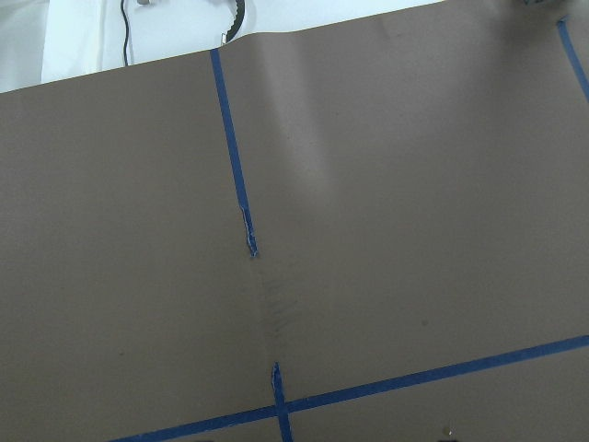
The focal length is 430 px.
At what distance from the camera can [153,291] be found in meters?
0.436

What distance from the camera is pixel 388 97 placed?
1.583 ft

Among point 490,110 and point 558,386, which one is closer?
point 558,386

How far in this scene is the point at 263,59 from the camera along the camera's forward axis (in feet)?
1.644

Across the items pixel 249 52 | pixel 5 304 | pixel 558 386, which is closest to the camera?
pixel 558 386

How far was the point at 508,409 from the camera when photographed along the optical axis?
393 millimetres

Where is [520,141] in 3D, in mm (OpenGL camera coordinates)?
(244, 89, -462)

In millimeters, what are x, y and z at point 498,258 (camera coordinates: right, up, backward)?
(205, -35, -431)

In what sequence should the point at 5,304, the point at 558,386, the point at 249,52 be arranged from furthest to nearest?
the point at 249,52, the point at 5,304, the point at 558,386

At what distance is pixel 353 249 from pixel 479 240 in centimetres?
12.8

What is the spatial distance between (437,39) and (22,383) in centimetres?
57.7

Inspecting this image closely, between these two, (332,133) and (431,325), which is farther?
(332,133)

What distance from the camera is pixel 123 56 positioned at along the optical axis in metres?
0.571

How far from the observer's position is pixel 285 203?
0.455 metres

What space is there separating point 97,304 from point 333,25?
41.0cm

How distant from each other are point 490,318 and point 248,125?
32.3cm

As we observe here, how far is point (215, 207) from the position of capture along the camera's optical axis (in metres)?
0.457

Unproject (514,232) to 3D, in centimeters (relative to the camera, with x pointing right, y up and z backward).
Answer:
(22.4, -0.9, -43.7)

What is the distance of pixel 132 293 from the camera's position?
17.18 inches

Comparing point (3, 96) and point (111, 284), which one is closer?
point (111, 284)

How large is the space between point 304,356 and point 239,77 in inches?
12.50

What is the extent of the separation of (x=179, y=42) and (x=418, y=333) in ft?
1.540

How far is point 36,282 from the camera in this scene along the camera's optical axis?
44.4 centimetres
